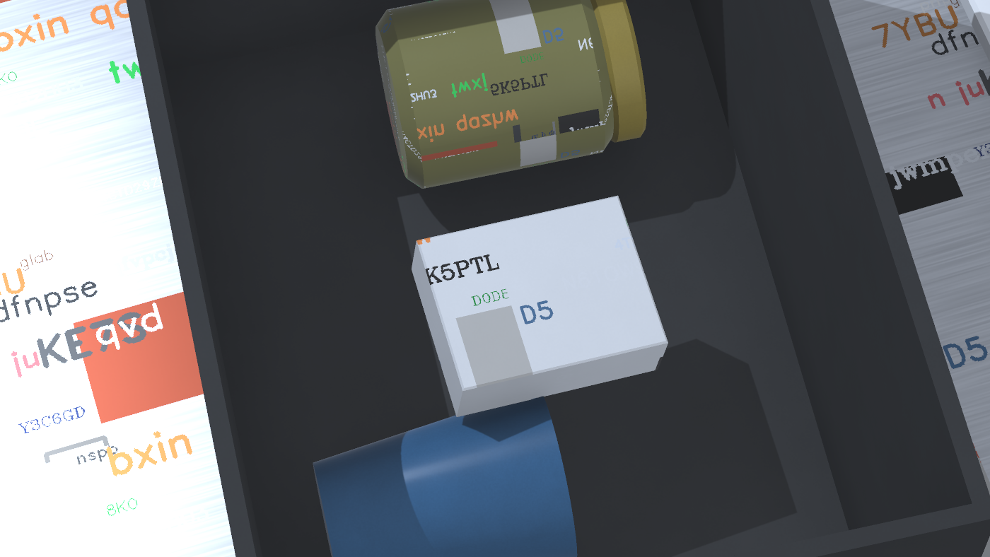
For this image, determine the depth of the jar located at (508, 84). Tell me briefly.
The depth of the jar located at (508, 84) is 1.24 metres.
the camera and the cup located at (452, 490) less than 2.7 metres apart?
Yes
distance camera the box located at (538, 305)
Tell me briefly.
Seen from the camera, the box located at (538, 305) lies at a depth of 1.17 metres.
How much distance lies between the cup located at (452, 490) and the box located at (538, 305), point to point? Tell me briefly.
From the cup located at (452, 490) to the box located at (538, 305) it is 0.08 metres.
Find the depth of the spot at pixel (375, 337). Tell me briefly.
From the viewpoint of this photo, the spot at pixel (375, 337) is 1.27 metres away.
What's the camera depth reading for the spot at pixel (756, 76)? Tell me briefly.
The spot at pixel (756, 76) appears at a camera distance of 1.22 metres.
How far into the scene is the spot at pixel (261, 461), counting from the camera? Tell me briefly.
The distance between the lens and the spot at pixel (261, 461) is 1.24 metres.
